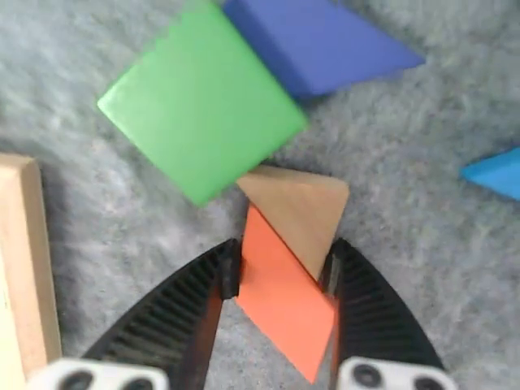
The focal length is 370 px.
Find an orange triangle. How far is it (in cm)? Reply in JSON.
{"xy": [285, 300], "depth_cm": 11.3}
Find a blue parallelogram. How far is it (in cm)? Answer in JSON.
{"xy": [318, 41], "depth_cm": 8.3}
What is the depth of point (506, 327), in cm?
12.5
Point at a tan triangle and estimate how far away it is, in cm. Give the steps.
Position in the image: (297, 206)
Edge pixels: (275, 231), (339, 179)
Size in pixels = √((339 - 275)² + (231 - 179)²) = 82 px
Real size ≈ 2.3 cm
Distance = focal length × real size / size in pixels = 370 × 2.3 / 82 = 10.4 cm
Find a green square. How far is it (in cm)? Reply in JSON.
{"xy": [203, 101], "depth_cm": 8.1}
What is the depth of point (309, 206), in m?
0.101
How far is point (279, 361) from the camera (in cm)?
13.8
